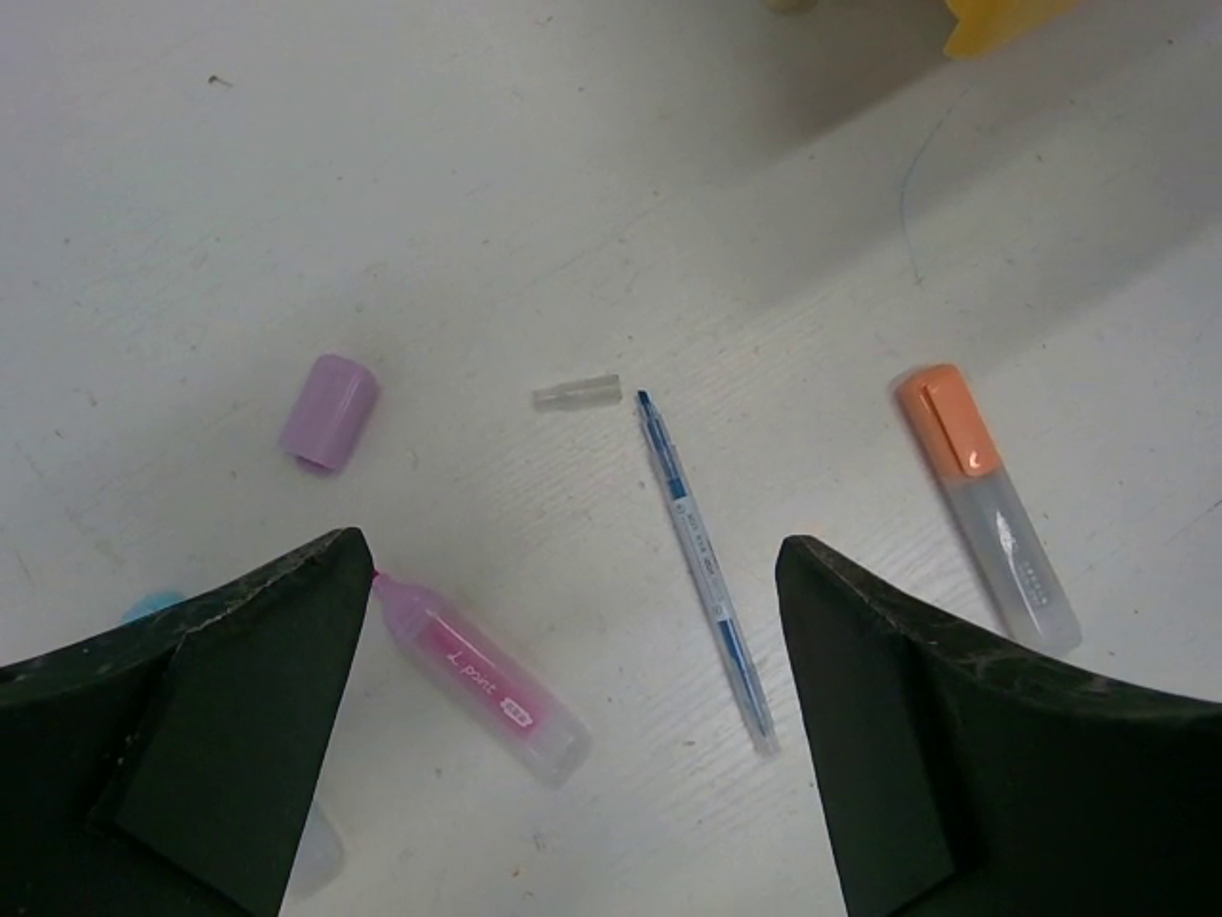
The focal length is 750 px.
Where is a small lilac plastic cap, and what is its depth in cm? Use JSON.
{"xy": [329, 409], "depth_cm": 27.6}
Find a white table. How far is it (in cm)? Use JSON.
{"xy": [575, 155], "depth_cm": 30.8}
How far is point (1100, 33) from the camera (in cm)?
32.2
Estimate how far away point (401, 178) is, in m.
0.305
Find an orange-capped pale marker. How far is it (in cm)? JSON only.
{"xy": [984, 501], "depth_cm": 28.4}
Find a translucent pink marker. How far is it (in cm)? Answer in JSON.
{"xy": [480, 673], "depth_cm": 27.0}
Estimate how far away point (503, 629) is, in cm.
28.5
